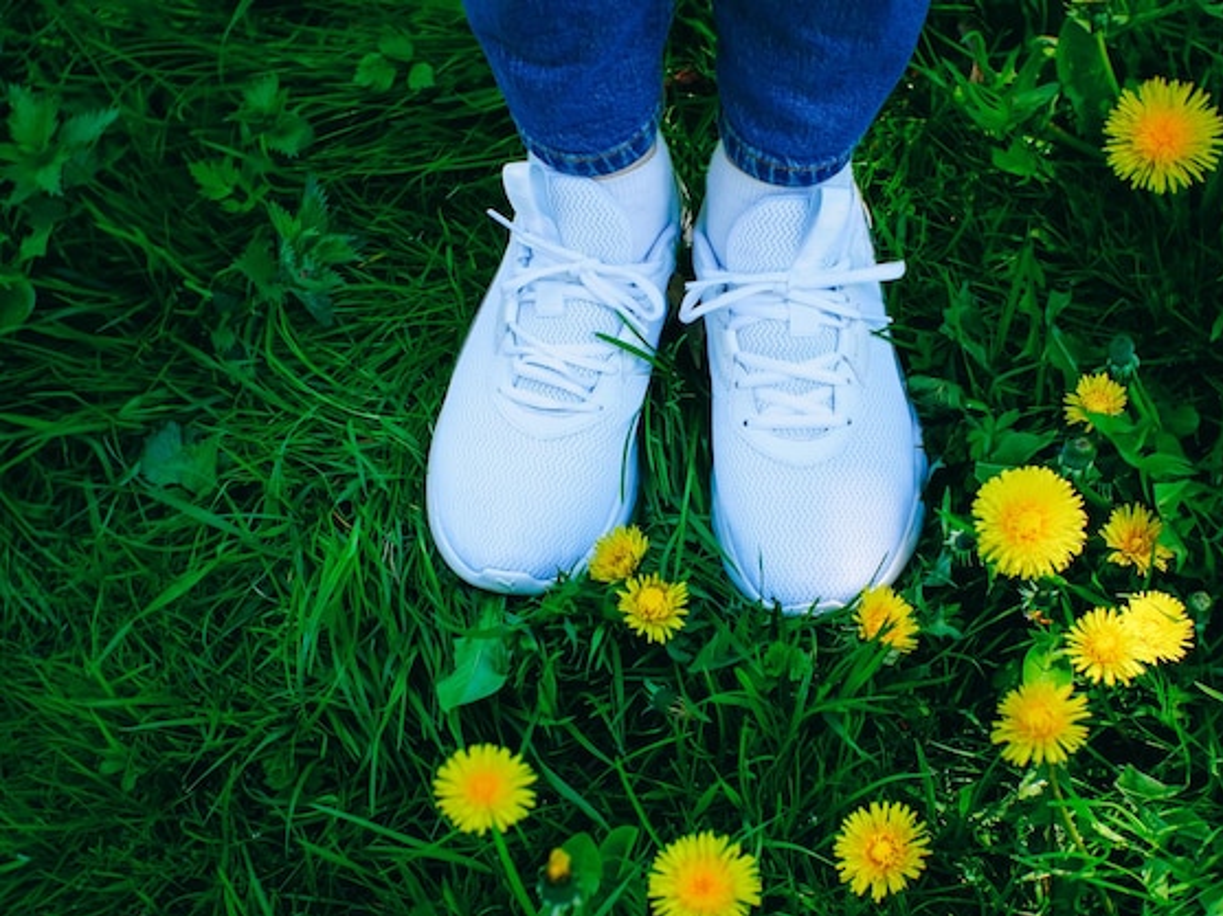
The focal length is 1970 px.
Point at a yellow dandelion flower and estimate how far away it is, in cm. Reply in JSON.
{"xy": [1164, 135], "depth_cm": 85.5}
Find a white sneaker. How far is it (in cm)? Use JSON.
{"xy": [804, 392], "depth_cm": 88.1}
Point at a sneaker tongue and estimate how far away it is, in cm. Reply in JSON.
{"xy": [773, 255], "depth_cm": 86.7}
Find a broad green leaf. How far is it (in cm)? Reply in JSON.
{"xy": [1085, 73], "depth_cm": 91.8}
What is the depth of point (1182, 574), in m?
0.849
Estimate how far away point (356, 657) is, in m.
0.896
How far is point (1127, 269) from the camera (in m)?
0.926
